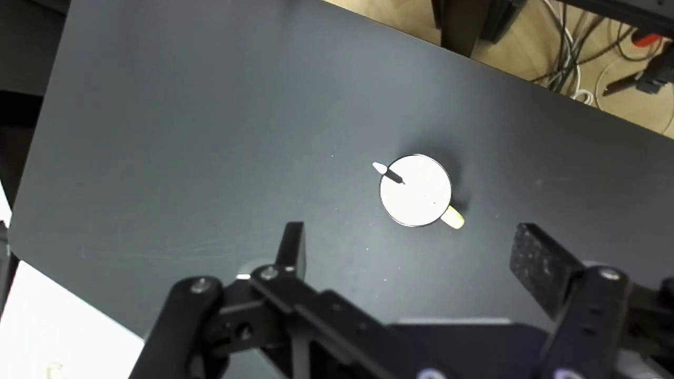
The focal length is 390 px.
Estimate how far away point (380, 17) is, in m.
1.41
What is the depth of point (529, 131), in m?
0.55
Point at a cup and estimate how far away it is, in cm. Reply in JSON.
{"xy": [415, 199], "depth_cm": 51.6}
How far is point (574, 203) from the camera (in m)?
0.55
